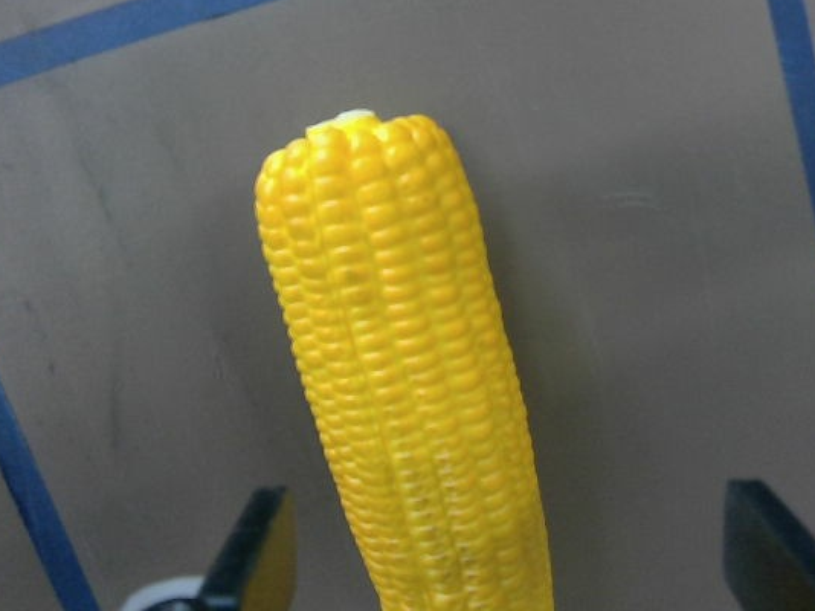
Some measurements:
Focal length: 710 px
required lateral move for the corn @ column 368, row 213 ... Left.
